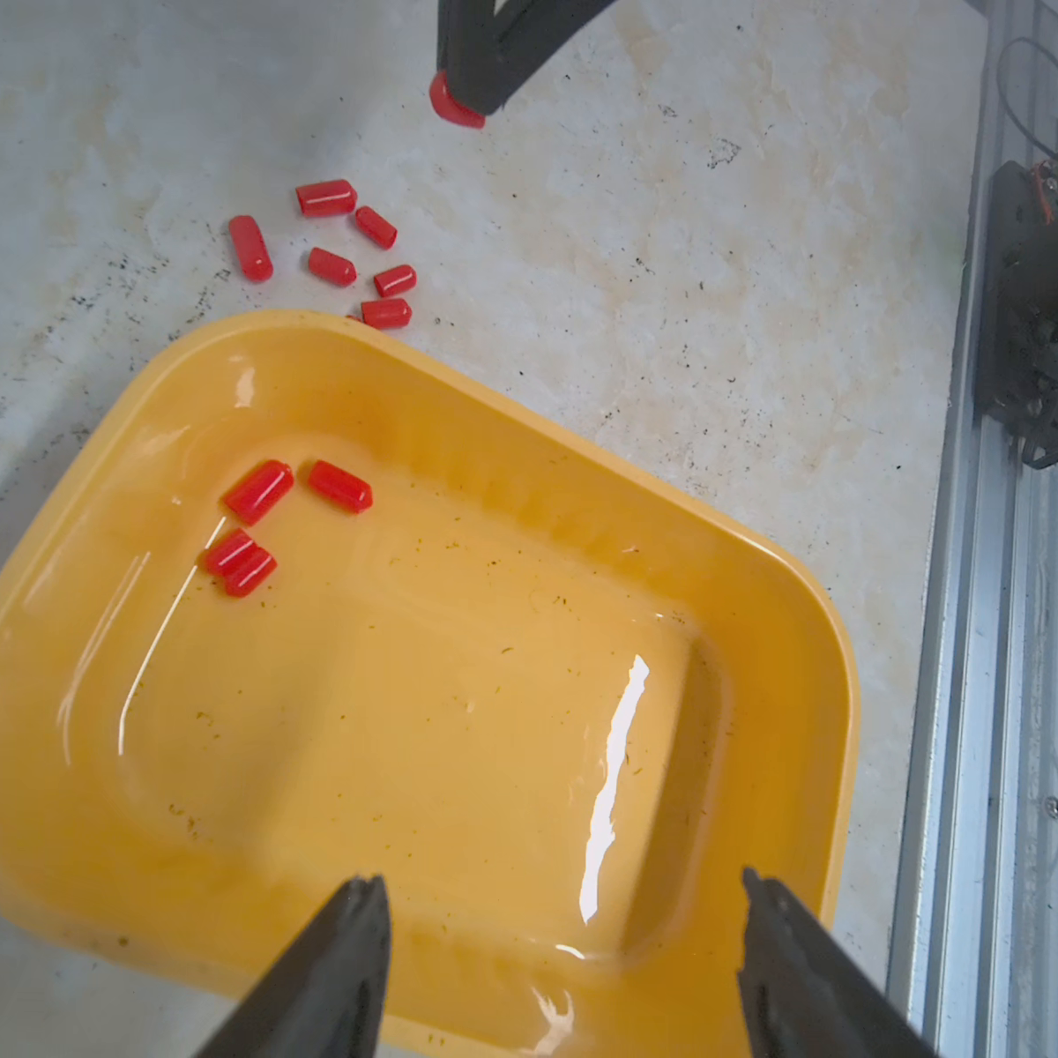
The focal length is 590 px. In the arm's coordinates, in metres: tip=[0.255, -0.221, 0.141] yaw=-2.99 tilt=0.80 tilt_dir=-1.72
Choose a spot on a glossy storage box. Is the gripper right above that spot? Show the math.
Glossy storage box: pixel (521, 703)
Spot straight below the gripper: (435, 804)
Offset right in the image ≈ 0.031 m
Offset up in the image ≈ 0.033 m
Image right, in the arm's axes = (cos(yaw), sin(yaw)) = (cos(-2.99), sin(-2.99)) = (-0.989, -0.151)
Image up, in the arm's axes = (-sin(yaw), cos(yaw)) = (0.151, -0.989)
Move = offset right × image right + offset up × image up = 0.031 × (-0.989, -0.151) + 0.033 × (0.151, -0.989) = (-0.026, -0.037) m
New position = tip + move = (0.255, -0.221) + (-0.026, -0.037) = (0.229, -0.258) m
Length of the move = √((-0.026)² + (-0.037)²) = 0.045 m
Lined up (within 0.02 m)? 0.045 ≥ 0.02, so no
